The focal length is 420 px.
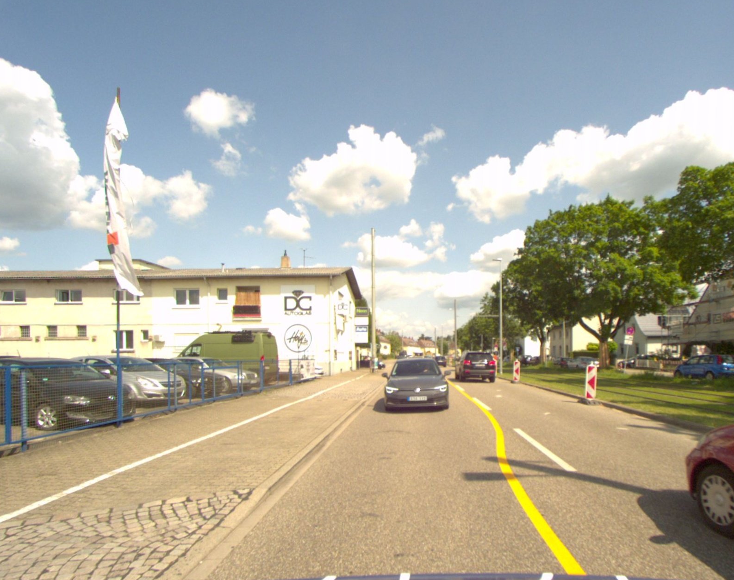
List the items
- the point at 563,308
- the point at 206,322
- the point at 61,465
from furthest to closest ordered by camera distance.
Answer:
the point at 563,308
the point at 206,322
the point at 61,465

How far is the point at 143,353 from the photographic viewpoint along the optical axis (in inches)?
1259

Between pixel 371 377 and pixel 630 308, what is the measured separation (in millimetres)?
21799

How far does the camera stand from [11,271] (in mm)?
39539

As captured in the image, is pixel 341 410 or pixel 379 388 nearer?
pixel 341 410

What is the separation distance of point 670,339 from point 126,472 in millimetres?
60098

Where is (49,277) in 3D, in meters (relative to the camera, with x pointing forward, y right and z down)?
(32.89, -22.32, -0.53)

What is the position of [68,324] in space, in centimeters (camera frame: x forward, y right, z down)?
(3295, -2150, 275)

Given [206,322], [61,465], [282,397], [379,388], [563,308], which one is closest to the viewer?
[61,465]

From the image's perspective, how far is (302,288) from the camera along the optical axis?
31201mm

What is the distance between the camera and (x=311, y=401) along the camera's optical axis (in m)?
14.7

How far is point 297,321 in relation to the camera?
1218 inches

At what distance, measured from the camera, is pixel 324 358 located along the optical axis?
1194 inches

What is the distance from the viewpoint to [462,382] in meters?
22.5

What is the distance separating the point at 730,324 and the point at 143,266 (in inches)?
2047

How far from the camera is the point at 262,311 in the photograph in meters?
31.2

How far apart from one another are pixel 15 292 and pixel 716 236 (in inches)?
1709

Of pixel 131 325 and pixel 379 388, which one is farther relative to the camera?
pixel 131 325

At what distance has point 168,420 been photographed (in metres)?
10.0

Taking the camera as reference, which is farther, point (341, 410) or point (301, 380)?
point (301, 380)

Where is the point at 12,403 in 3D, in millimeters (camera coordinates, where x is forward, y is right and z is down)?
(6507, -5156, 1702)

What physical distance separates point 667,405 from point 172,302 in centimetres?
3099

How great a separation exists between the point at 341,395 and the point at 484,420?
27.0 ft
